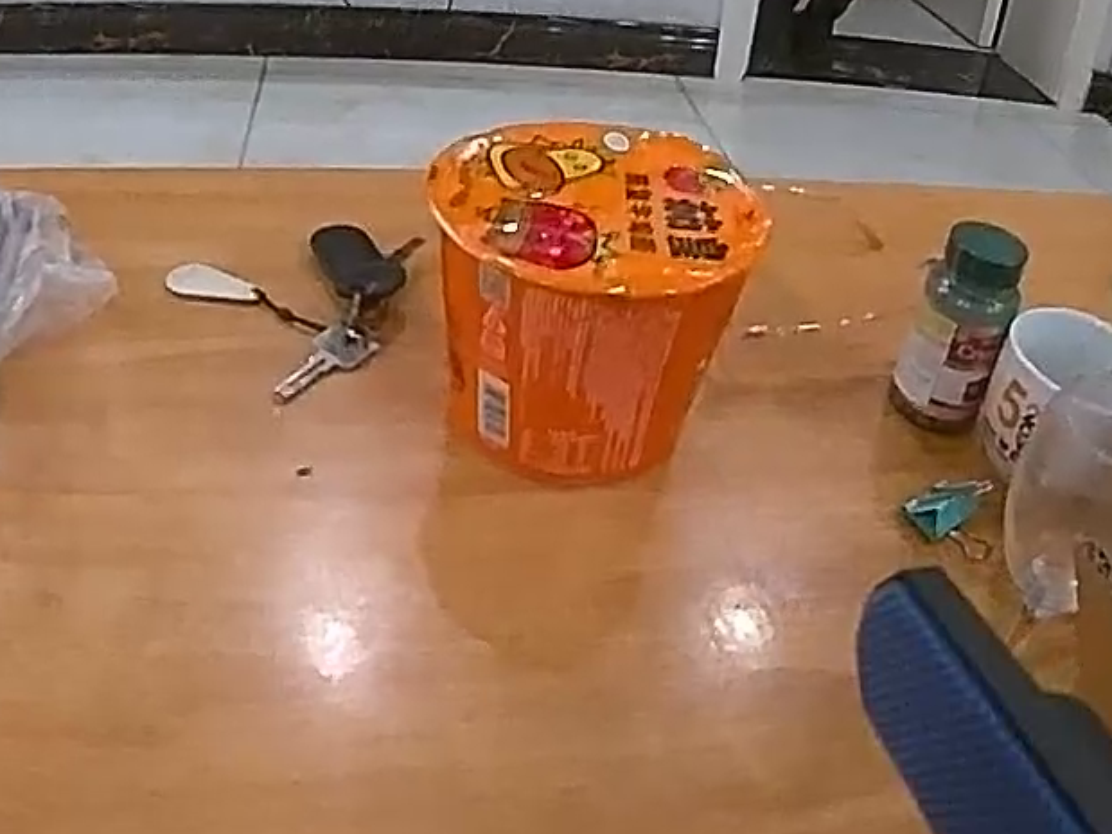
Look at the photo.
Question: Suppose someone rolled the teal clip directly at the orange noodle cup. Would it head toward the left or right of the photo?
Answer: left

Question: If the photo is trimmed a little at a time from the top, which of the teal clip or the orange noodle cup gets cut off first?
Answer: the orange noodle cup

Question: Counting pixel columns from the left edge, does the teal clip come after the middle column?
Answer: yes

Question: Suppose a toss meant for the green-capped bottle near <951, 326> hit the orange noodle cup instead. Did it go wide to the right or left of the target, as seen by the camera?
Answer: left

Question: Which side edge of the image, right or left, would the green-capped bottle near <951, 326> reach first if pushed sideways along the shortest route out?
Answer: right

